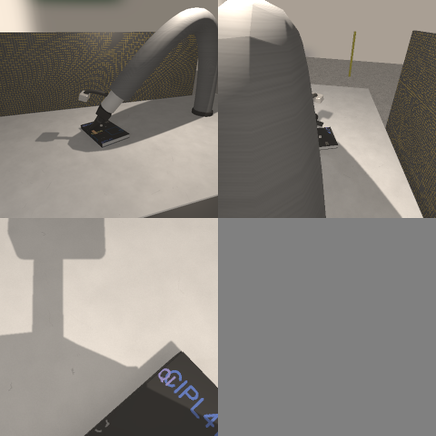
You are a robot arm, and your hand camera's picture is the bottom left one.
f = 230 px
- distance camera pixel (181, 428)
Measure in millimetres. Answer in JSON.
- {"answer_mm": 113}
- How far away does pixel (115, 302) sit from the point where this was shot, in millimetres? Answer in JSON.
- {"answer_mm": 157}
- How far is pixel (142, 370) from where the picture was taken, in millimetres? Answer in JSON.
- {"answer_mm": 140}
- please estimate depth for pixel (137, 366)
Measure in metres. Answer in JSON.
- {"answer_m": 0.140}
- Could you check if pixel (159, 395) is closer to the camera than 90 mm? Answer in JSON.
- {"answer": false}
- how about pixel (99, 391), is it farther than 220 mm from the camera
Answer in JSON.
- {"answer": false}
